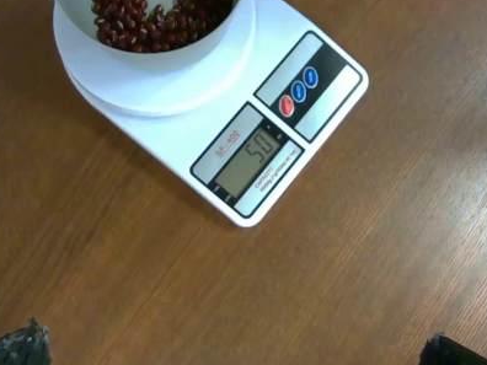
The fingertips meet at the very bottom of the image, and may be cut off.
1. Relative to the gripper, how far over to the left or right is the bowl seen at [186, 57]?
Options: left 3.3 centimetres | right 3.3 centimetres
left 3.3 centimetres
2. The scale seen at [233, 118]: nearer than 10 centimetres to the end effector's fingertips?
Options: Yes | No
No
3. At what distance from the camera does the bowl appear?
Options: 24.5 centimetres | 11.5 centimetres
24.5 centimetres
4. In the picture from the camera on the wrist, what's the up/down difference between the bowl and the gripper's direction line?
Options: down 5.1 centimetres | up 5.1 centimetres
up 5.1 centimetres
